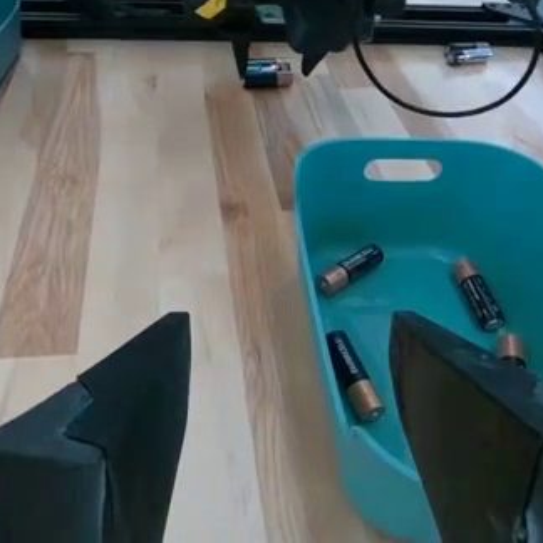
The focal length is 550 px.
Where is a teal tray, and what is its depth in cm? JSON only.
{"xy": [493, 213], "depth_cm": 32.9}
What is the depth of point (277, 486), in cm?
24.5
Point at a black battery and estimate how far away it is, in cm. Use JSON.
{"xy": [270, 74], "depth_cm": 51.4}
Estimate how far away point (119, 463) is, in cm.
6.5
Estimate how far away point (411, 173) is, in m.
0.380
